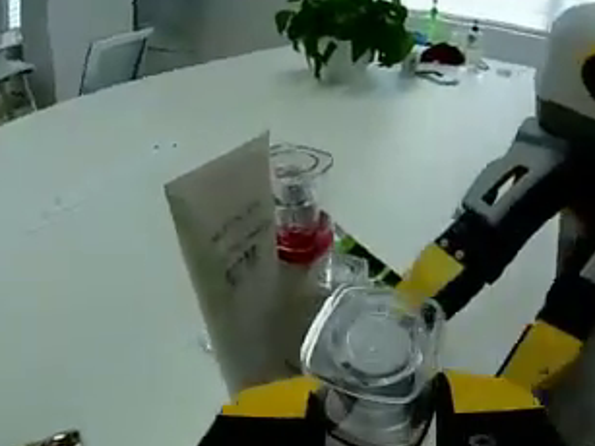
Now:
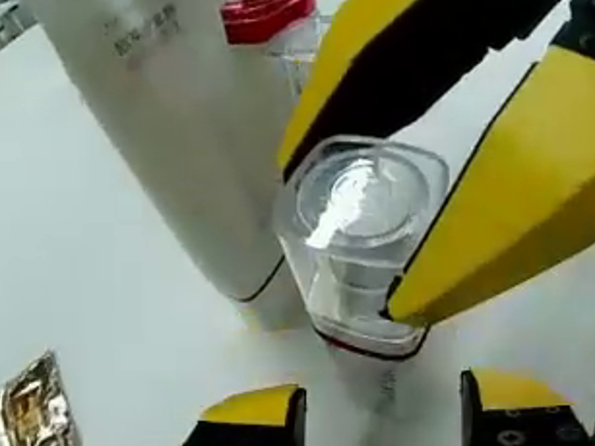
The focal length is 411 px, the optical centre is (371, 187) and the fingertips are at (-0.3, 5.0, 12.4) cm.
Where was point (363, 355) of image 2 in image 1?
out of view
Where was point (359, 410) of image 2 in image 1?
out of view
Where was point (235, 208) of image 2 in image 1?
[266, 370]
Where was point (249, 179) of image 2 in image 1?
[278, 351]
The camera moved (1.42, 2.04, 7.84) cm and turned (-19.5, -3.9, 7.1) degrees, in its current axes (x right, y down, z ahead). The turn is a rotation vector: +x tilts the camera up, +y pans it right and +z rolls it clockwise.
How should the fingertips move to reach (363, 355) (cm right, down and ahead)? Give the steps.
Match in image 1: out of view, so can't triangulate
Depth by eye ≈ 10.3 cm
Right of the camera ≈ -0.2 cm
Down from the camera ≈ 4.5 cm
Offset = (right, down, depth) − fingertips = (-0.2, 4.5, 10.3) − (-0.3, 5.0, 12.4) = (0.1, -0.5, -2.1) cm
Would the fingertips close on that exact spot? yes
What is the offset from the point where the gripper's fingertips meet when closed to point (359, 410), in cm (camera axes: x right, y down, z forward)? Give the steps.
Match in image 1: out of view, so can't triangulate
Depth by eye ≈ 15.2 cm
Right of the camera ≈ -0.5 cm
Down from the camera ≈ 9.2 cm
Offset = (right, down, depth) − fingertips = (-0.5, 9.2, 15.2) − (-0.3, 5.0, 12.4) = (-0.2, 4.2, 2.8) cm
Would the fingertips close on that exact spot? no
